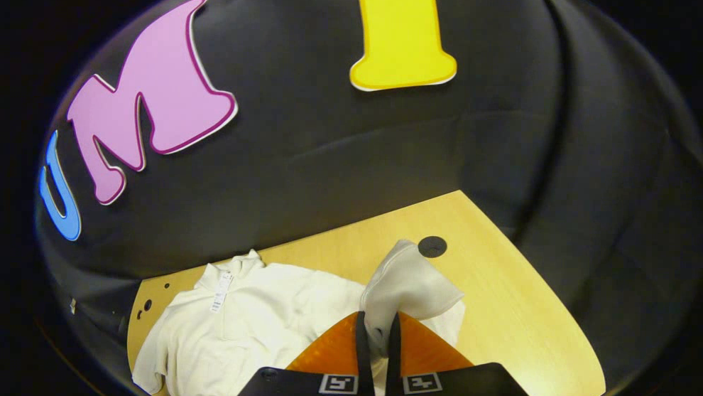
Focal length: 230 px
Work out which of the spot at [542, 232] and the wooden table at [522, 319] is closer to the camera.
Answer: The wooden table at [522, 319].
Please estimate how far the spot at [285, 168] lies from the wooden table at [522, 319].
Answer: ~45.2 centimeters.
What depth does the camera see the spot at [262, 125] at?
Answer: ~28.6 centimeters.
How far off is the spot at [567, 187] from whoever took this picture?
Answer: ~33.4 centimeters.
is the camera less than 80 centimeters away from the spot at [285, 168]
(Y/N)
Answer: Y.
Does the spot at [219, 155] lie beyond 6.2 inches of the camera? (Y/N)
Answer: Y.
